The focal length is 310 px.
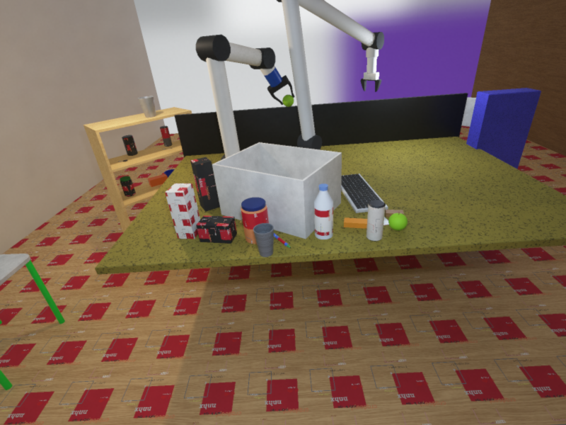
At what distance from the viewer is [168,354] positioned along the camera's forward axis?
5.050ft

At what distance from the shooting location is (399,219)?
1077 mm

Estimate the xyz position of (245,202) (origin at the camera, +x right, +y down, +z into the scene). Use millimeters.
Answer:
(-125, -32, 1060)

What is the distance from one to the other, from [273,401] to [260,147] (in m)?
1.081

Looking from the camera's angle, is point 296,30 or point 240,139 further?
point 240,139

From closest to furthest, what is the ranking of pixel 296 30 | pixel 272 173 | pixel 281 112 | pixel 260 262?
pixel 260 262 → pixel 296 30 → pixel 272 173 → pixel 281 112

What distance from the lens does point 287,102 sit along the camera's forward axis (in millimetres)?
1749

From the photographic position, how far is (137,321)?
1.743 m

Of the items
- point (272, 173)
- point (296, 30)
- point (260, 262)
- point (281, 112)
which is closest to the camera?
point (260, 262)

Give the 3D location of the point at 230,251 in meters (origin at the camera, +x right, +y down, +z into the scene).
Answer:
(-0.180, 0.131, 1.072)

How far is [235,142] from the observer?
1481 millimetres

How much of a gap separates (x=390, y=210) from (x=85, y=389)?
5.048 feet

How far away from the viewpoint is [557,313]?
1590mm

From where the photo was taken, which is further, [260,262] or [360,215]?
[360,215]

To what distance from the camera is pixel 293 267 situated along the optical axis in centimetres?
205.8

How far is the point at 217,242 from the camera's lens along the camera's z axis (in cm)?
111.9

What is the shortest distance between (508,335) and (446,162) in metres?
0.883

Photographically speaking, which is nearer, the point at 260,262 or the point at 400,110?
the point at 260,262

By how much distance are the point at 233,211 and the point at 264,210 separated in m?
0.249

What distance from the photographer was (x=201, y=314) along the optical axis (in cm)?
175.6

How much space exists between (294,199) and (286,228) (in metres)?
0.132

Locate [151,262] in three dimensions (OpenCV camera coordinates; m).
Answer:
(-0.440, 0.166, 1.047)

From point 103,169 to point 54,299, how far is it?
0.861 m
